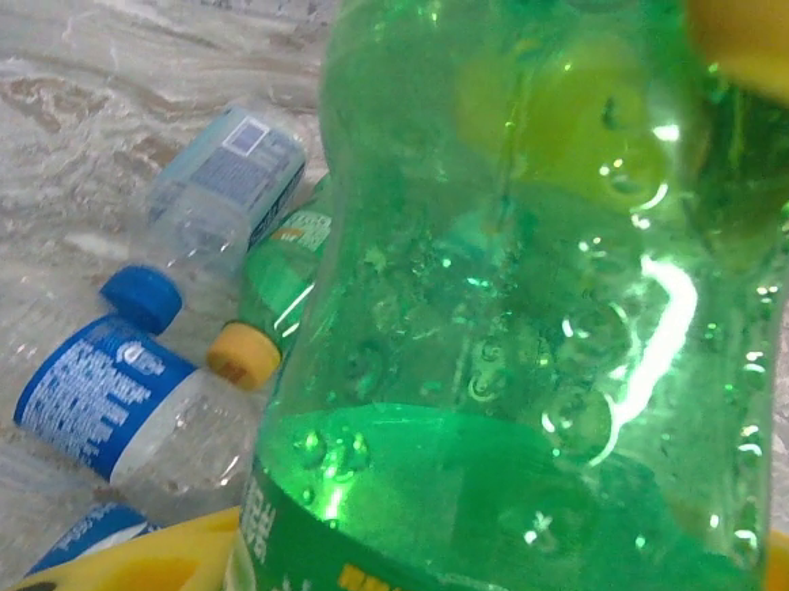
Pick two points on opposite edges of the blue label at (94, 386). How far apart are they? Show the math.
Physical size ≈ 4.1 cm
Opposite edges: (53, 353), (141, 423)
Size in pixels = √((141 - 53)² + (423 - 353)²) = 112 px
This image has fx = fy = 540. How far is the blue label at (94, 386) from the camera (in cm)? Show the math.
Depth = focal length · physical size / size in pixels = 540 · 4.1 / 112 = 19.8 cm
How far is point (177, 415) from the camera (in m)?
0.20
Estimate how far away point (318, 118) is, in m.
0.43
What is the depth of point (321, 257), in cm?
26.9
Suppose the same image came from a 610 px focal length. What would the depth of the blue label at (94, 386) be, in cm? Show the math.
Depth = focal length · physical size / size in pixels = 610 · 4.1 / 112 = 22.3 cm
